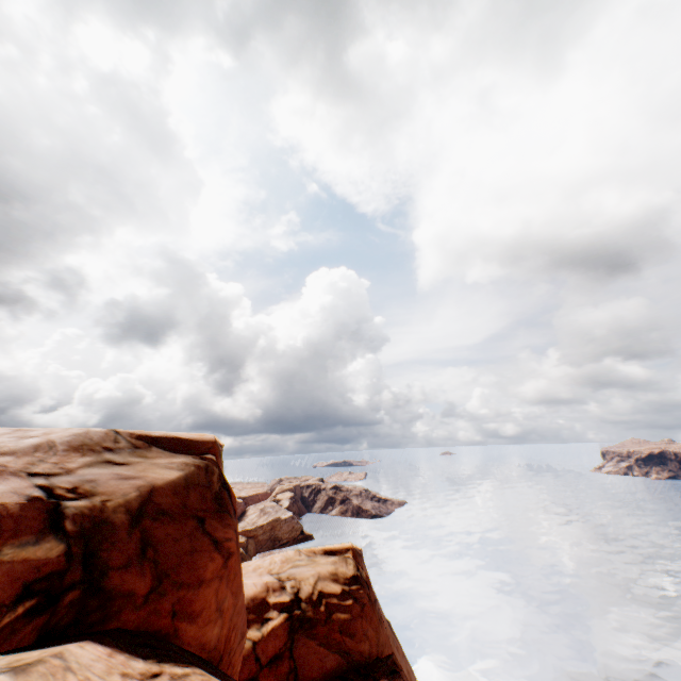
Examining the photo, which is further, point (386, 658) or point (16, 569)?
point (386, 658)

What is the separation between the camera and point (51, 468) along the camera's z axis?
7469mm

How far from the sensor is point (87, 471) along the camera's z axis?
7859mm

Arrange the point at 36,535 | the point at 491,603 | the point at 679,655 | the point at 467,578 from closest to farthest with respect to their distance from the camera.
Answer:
the point at 36,535 → the point at 679,655 → the point at 491,603 → the point at 467,578

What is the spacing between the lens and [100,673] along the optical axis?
4625mm

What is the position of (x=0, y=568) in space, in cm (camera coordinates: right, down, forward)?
(-498, 335, 499)

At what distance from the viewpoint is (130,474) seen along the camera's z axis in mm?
8430

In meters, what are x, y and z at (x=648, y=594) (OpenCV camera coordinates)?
(50.04, 41.23, 55.31)

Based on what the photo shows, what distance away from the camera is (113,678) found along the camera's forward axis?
15.3 feet

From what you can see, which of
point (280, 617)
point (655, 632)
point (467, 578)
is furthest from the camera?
point (467, 578)

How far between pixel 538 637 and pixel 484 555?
3077 cm

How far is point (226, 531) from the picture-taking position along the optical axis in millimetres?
8891

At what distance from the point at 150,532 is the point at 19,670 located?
3.57 m

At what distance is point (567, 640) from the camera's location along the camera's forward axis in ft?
148

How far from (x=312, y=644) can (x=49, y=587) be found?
61.1 ft

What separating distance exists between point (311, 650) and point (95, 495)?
17.8 m

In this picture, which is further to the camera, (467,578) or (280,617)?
(467,578)

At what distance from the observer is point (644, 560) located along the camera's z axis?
68312 mm

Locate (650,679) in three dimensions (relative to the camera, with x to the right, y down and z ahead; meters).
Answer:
(34.22, 37.39, 37.56)

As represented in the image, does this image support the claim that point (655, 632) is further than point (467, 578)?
No

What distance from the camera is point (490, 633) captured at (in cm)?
4731

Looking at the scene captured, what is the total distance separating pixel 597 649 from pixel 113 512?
205 feet

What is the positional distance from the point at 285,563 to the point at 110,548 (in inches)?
820
